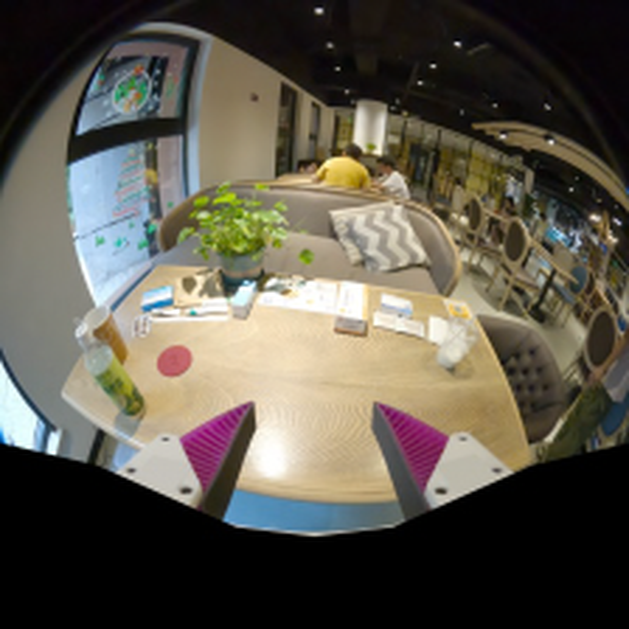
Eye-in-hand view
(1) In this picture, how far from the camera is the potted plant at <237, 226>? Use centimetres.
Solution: 57.5 cm
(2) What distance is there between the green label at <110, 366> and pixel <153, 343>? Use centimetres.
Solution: 23.8 cm
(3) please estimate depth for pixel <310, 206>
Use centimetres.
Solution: 151.7 cm
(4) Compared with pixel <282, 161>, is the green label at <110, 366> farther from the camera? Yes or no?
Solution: no
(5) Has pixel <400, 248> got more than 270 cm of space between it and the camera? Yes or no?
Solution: no
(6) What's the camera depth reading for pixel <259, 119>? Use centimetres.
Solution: 220.5 cm
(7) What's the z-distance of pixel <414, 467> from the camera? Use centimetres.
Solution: 7.8 cm
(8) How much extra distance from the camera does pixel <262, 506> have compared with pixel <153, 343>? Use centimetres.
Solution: 23.4 cm
